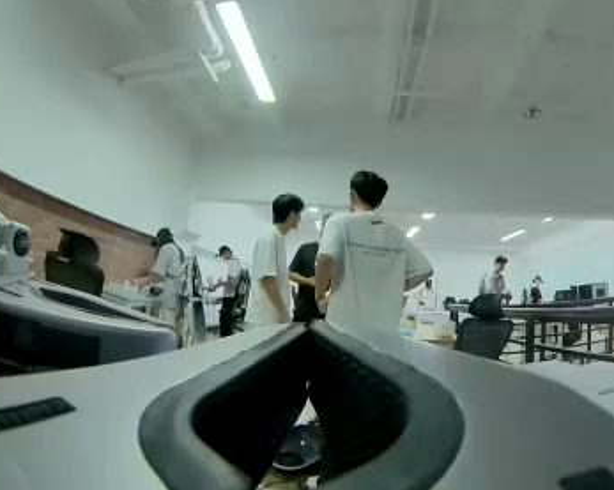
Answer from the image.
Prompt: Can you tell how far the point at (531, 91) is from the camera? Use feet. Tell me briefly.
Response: 7.9 ft or so.

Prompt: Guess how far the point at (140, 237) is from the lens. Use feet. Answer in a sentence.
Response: The depth is 10.2 ft.

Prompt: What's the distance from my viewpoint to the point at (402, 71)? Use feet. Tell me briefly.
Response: 7.8 ft or so.

